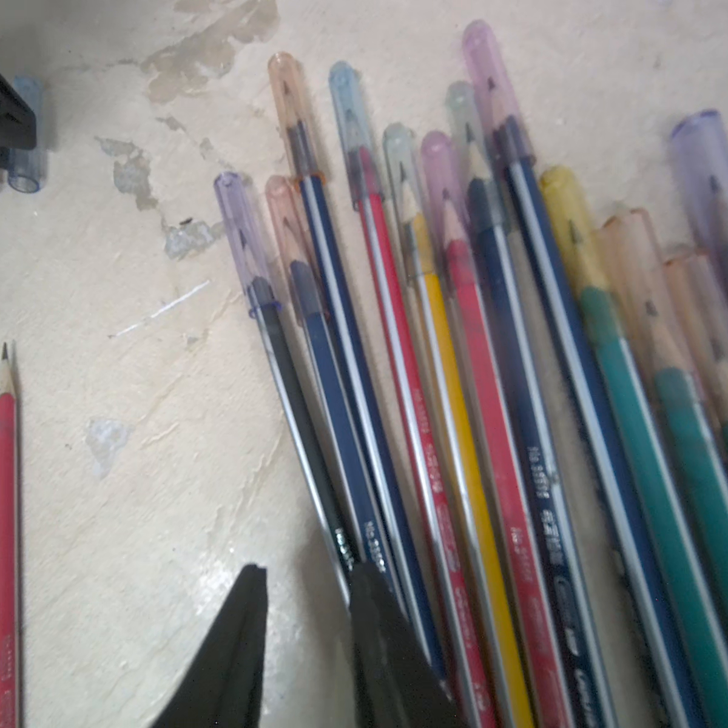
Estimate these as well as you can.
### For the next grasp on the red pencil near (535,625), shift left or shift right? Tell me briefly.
With the gripper as reference, the red pencil near (535,625) sits to the right.

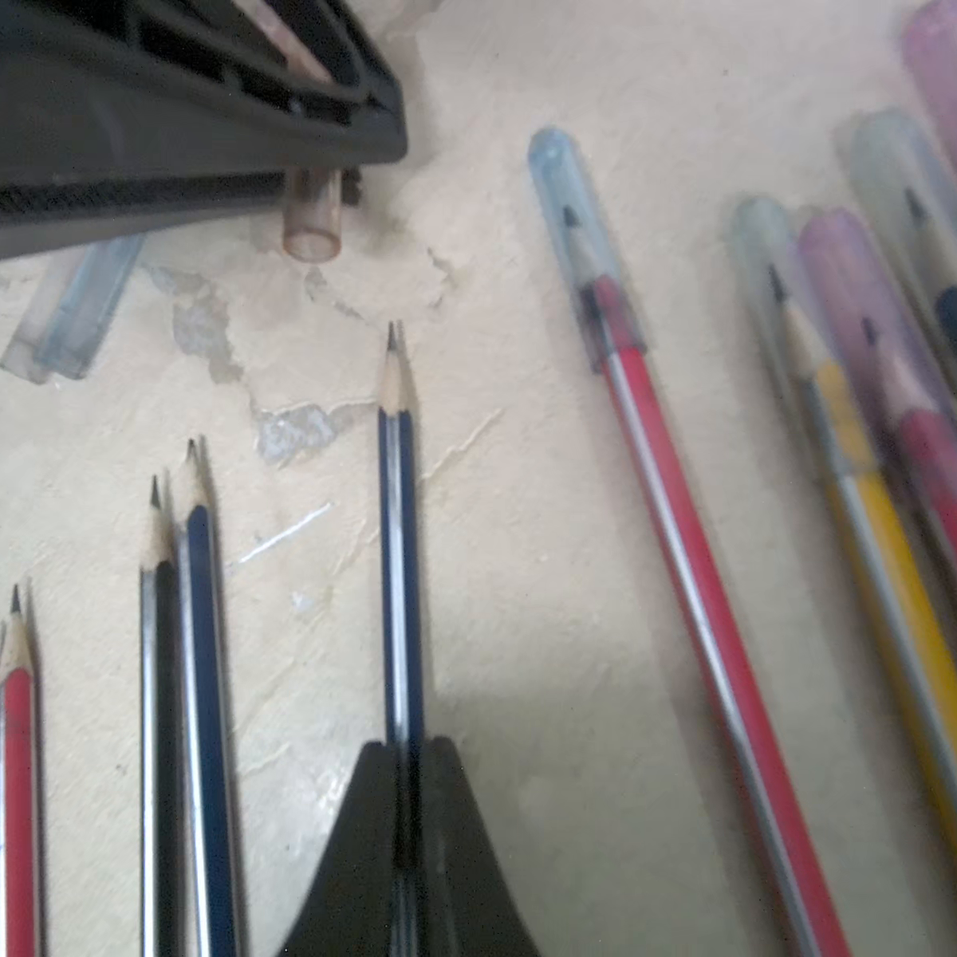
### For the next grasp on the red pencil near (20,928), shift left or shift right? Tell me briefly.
With the gripper as reference, the red pencil near (20,928) sits to the left.

